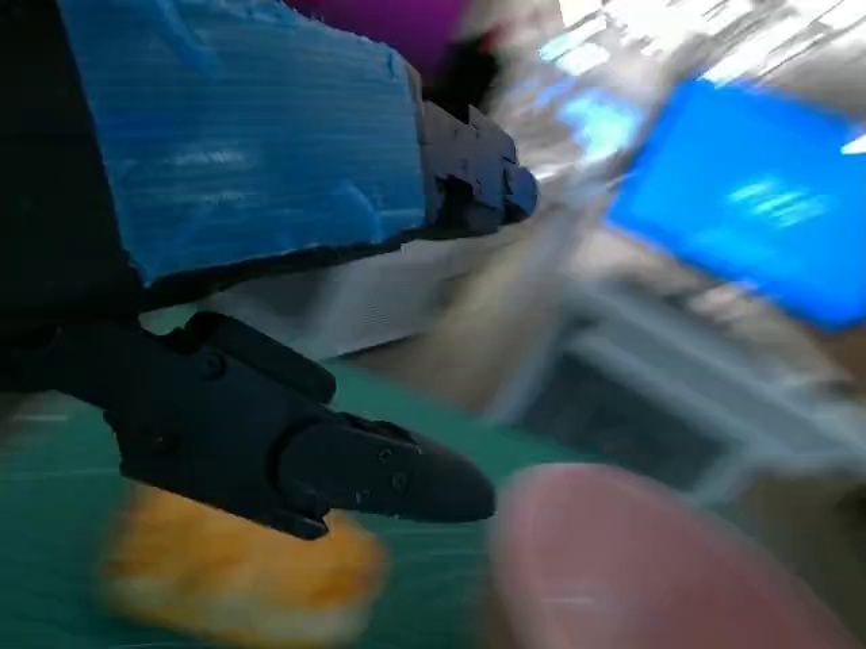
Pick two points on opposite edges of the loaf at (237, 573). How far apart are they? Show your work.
Real span ≈ 13.0 cm
Edge pixels: (103, 555), (378, 592)
Span in the image = √((378 - 103)² + (592 - 555)²) = 277 px
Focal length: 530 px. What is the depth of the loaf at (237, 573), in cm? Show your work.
Depth = focal length · real span / span in the image = 530 · 13.0 / 277 = 24.9 cm
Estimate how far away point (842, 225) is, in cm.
108.0
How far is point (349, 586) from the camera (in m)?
0.27
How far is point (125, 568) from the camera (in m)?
0.22
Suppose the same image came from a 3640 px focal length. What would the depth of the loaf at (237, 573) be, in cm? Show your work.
Depth = focal length · real span / span in the image = 3640 · 13.0 / 277 = 170.8 cm
